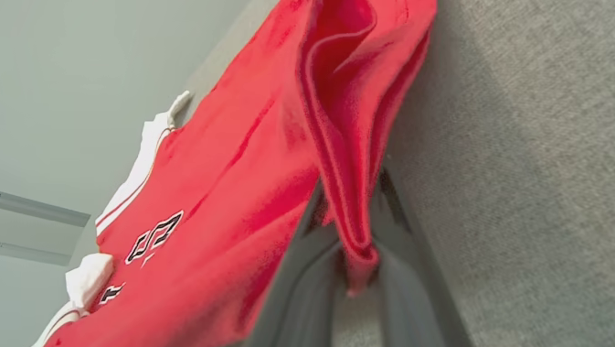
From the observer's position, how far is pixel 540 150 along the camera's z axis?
0.394 feet

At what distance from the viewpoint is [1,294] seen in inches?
40.56

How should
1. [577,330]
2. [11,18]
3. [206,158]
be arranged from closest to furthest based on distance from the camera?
[577,330], [206,158], [11,18]

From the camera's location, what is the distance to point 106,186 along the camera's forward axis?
1.08 metres

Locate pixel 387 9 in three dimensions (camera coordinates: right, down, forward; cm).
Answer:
(3.3, -6.6, 17.4)

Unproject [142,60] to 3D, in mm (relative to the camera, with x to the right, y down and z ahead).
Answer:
(-291, -200, 808)

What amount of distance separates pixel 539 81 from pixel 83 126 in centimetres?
95.3

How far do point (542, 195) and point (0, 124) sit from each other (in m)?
1.03

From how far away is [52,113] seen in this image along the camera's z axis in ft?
2.93

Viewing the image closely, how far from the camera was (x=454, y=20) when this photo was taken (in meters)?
0.16

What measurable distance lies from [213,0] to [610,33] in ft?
2.29

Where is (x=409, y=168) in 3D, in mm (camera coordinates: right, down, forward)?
(36, -2, 157)

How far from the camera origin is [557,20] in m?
0.12

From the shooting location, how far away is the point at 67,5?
2.340 ft

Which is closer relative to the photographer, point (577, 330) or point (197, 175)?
point (577, 330)

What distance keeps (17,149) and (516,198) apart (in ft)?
3.49

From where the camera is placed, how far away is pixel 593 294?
0.10 metres

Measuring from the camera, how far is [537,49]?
127 mm

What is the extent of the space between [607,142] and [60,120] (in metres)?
0.98

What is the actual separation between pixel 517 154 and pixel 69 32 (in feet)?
2.65

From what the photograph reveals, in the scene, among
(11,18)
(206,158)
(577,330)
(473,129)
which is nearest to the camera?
(577,330)

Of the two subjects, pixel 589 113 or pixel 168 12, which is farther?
pixel 168 12
